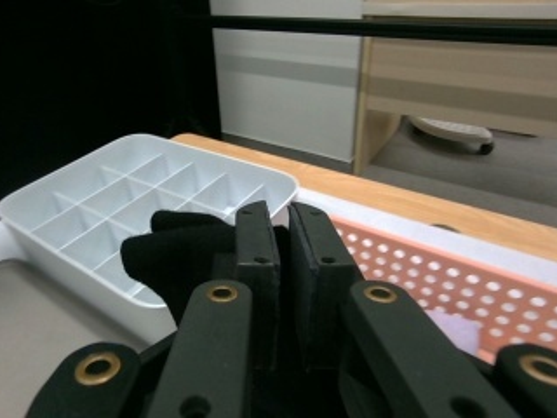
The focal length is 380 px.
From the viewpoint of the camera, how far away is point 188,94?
159.6 cm

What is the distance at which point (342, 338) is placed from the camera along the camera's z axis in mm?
77

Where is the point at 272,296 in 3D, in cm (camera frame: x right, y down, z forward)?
(-0.1, 1.8, 7.8)

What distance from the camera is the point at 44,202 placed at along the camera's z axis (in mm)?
474

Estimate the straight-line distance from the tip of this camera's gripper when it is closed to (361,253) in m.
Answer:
0.275

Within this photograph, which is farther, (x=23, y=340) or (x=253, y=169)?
(x=253, y=169)

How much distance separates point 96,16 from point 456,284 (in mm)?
1328

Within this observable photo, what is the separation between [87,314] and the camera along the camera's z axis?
382 mm

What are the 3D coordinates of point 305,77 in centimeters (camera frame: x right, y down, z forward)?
(10.9, -54.4, 158.1)

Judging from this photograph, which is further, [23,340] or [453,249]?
[453,249]

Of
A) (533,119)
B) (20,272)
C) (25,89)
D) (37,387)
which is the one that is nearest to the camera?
(37,387)

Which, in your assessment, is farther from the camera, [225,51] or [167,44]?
[225,51]

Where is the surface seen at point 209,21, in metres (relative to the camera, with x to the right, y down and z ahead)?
(-0.246, -0.668, 1.329)

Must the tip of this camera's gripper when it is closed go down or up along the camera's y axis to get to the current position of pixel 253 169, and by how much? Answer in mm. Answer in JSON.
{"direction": "up", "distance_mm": 58}

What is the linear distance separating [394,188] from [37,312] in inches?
19.91

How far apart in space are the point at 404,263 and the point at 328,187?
0.884 feet

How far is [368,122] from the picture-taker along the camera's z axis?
63.81 inches

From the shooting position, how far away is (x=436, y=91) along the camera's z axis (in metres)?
1.400

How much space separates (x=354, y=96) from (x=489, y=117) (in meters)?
0.476

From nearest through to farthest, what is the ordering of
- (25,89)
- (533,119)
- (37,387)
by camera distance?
1. (37,387)
2. (25,89)
3. (533,119)

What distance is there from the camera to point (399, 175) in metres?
1.703

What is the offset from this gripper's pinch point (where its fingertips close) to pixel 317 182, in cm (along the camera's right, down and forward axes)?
(6.3, -5.2, 50.6)

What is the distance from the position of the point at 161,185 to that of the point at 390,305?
0.458 meters

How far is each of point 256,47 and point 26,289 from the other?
1450 millimetres

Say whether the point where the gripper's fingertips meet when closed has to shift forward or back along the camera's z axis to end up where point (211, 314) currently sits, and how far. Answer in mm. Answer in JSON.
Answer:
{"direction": "back", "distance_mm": 49}

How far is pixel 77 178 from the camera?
50.7 centimetres

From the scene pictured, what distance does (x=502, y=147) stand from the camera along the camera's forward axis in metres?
1.871
